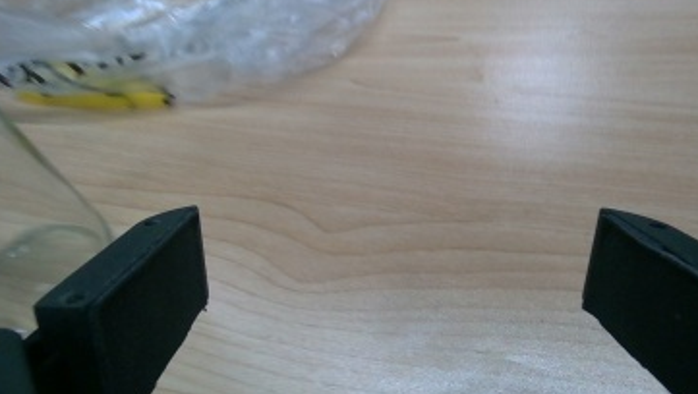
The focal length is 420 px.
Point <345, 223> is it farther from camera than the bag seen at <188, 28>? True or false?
False

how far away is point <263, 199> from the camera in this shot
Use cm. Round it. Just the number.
19

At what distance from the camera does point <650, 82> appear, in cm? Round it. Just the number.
21

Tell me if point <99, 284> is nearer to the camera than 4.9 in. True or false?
True

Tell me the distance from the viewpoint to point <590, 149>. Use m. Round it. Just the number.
0.18

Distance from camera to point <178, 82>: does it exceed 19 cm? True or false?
True

